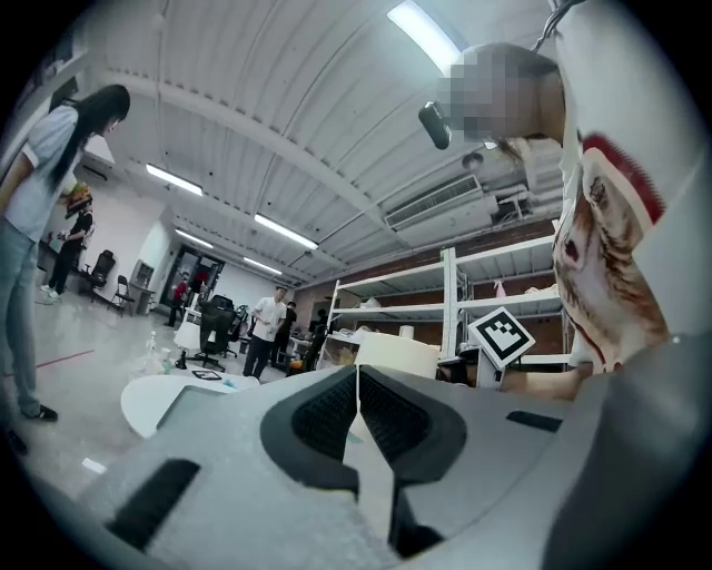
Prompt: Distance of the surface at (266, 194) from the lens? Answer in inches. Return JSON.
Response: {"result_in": 99.0}

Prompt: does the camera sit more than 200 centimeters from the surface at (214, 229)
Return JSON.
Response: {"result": true}

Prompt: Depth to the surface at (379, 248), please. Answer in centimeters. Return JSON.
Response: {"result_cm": 362.8}

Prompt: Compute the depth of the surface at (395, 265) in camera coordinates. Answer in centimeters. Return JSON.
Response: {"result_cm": 310.4}

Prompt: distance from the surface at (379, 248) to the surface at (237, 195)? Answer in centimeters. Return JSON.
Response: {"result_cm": 308.3}

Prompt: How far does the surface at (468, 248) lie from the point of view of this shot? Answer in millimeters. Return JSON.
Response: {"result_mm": 2065}

